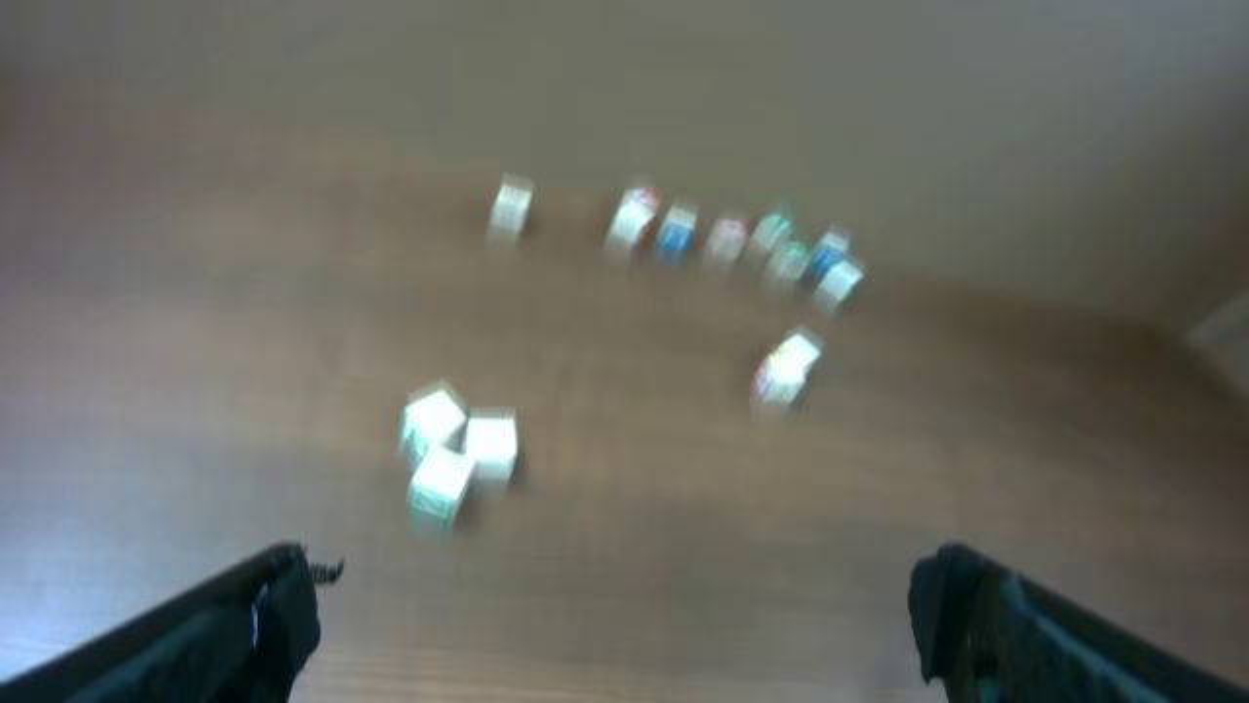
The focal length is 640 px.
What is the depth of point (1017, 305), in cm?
83.3
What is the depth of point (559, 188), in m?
0.692
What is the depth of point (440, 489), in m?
0.374
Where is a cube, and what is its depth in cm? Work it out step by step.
Location: (492, 446)
Endpoints: (465, 447), (518, 447)
Size in the image = 518 - 465 = 53 px
Real size ≈ 3.3 cm
Depth = focal length × real size / size in the image = 640 × 3.3 / 53 = 39.8 cm
